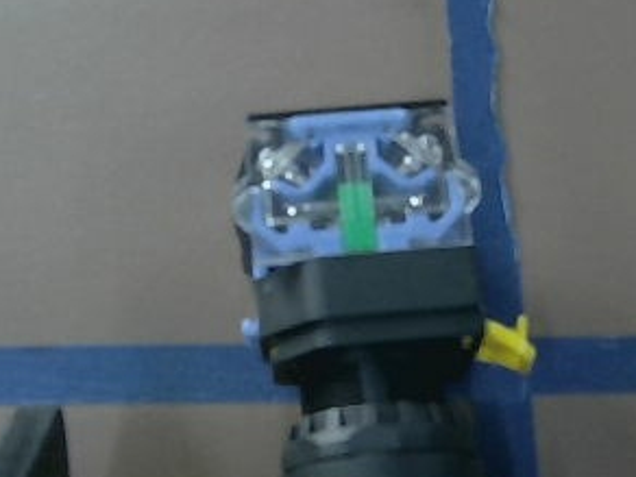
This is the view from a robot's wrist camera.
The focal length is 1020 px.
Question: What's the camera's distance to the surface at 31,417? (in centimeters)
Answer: Depth: 14.3 cm.

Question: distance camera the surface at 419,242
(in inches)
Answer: The camera is 5.9 in from the surface at 419,242.

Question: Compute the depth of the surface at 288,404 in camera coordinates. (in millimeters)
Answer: 170 mm or so.

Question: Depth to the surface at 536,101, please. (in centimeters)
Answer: It's roughly 18.9 cm from the lens.

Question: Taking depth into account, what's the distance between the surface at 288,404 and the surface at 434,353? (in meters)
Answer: Approximately 0.033 m.

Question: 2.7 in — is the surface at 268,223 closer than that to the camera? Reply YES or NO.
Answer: NO

